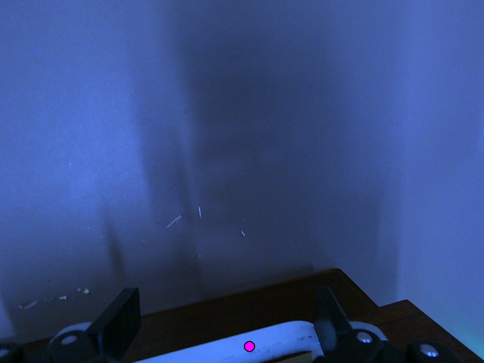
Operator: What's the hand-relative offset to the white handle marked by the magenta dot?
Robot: right by 0.5 inches, then down by 0.5 inches, then back by 1.1 inches
